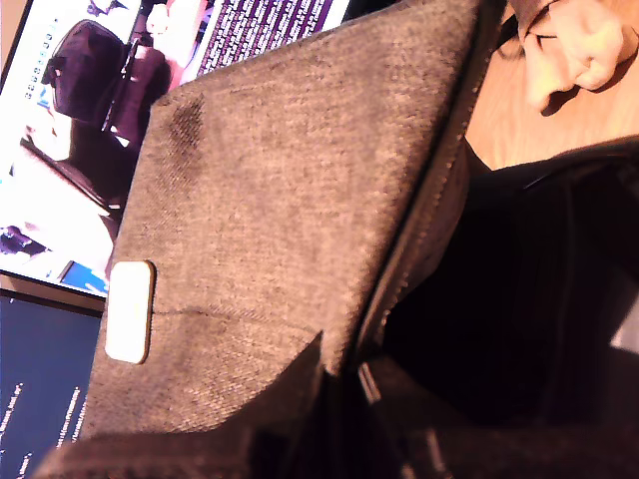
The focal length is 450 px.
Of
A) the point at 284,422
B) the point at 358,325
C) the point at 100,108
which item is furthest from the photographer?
the point at 100,108

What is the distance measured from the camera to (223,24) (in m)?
0.507

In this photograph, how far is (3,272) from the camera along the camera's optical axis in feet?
1.576

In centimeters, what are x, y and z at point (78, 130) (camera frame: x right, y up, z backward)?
(-26.2, 12.1, -48.0)

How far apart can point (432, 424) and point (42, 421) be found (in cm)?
50.9

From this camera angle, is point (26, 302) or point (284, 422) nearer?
point (284, 422)

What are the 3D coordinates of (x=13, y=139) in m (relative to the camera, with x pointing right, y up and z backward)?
(-0.320, 0.108, -0.463)

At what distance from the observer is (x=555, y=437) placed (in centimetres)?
5.5

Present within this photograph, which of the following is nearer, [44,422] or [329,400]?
[329,400]

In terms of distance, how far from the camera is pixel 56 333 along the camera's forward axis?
1.602ft

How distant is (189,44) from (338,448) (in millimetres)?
504

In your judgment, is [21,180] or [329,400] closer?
[329,400]

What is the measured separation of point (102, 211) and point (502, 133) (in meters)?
0.426

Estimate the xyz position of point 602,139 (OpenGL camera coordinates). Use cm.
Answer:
(20.6, 7.9, -33.9)

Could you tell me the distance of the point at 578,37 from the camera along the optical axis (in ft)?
1.227

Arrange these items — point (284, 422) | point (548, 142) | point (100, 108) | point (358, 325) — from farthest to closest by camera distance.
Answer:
point (100, 108) → point (548, 142) → point (358, 325) → point (284, 422)

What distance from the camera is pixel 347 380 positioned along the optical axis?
0.340 feet

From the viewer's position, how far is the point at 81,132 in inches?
18.95

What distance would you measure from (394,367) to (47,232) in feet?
1.630

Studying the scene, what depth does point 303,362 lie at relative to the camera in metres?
0.108

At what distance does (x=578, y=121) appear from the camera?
0.362 metres

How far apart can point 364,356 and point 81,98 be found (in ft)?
1.600

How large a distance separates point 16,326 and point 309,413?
504mm
